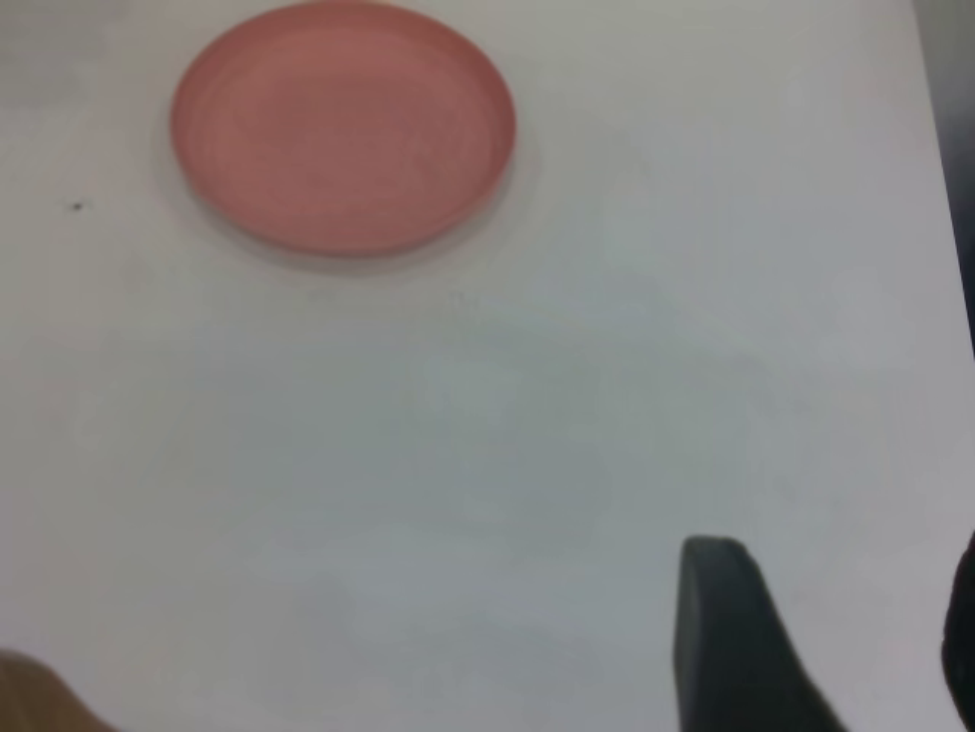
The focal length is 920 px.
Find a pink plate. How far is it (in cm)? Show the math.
Location: (343, 128)
Endpoints: (174, 107), (511, 149)
Apparent size = sqrt((511 - 174)^2 + (149 - 107)^2) = 340 px
Actual size ≈ 20.2 cm
Depth = focal length * actual size / apparent size = 920 * 20.2 / 340 = 54.7 cm
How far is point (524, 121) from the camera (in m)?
0.59
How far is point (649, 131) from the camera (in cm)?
59.0
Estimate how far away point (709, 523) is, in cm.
45.9
